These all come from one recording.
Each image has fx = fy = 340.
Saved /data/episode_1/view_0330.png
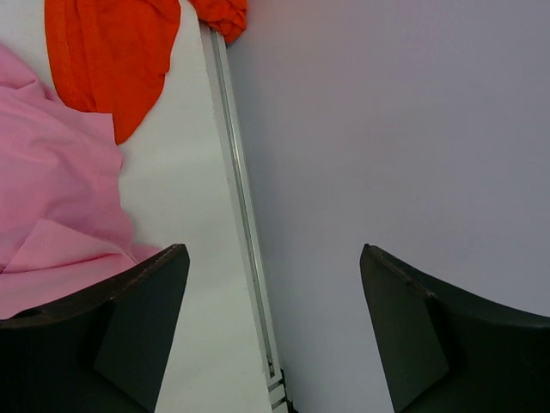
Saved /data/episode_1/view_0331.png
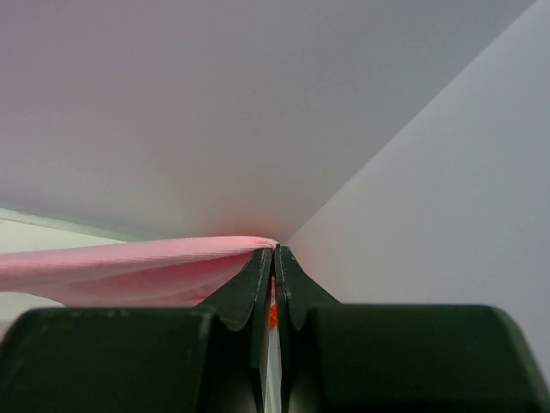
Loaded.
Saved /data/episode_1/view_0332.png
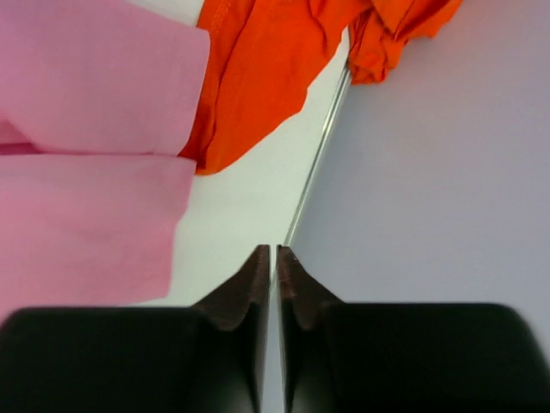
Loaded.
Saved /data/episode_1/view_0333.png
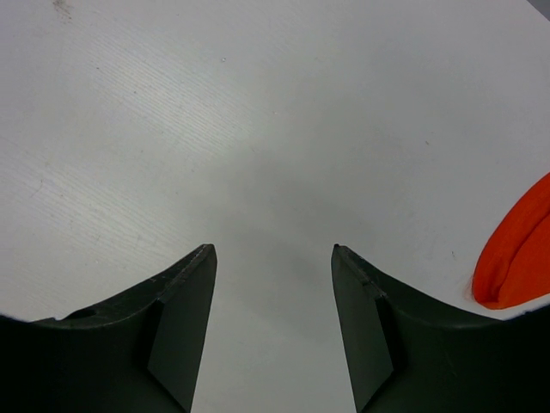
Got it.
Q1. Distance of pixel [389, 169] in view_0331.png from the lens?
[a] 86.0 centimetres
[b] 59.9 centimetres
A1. b

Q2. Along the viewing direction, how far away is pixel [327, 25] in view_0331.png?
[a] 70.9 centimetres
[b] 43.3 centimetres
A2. b

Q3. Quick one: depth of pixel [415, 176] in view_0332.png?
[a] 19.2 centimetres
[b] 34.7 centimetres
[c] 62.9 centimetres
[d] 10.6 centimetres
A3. b

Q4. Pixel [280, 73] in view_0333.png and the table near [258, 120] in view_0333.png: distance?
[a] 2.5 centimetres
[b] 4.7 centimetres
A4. b

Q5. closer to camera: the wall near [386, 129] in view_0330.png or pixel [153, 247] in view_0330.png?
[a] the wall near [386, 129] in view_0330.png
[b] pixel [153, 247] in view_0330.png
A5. a

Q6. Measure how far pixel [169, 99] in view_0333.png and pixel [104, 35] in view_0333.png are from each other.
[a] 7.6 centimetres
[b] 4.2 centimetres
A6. a

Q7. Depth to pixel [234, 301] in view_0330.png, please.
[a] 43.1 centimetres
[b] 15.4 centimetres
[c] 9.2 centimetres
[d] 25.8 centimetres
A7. a

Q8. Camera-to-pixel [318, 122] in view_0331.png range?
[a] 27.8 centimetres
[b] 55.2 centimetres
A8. b

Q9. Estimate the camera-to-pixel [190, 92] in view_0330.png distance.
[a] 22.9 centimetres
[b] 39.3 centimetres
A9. b

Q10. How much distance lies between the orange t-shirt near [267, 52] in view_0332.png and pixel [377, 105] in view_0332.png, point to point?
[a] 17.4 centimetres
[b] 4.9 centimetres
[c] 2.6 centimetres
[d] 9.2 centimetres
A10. a

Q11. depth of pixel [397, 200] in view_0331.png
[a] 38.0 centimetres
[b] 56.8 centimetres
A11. b

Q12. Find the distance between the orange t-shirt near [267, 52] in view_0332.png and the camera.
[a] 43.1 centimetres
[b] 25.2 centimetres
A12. b

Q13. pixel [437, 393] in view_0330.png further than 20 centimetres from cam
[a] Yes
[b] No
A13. b

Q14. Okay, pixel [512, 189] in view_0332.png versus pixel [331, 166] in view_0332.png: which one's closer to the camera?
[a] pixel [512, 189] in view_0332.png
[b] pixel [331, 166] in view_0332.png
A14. a

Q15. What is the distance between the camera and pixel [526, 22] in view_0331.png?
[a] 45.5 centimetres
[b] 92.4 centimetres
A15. a

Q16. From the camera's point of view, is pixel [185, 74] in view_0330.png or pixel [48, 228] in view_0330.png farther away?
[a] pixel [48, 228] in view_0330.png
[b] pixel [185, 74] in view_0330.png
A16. b

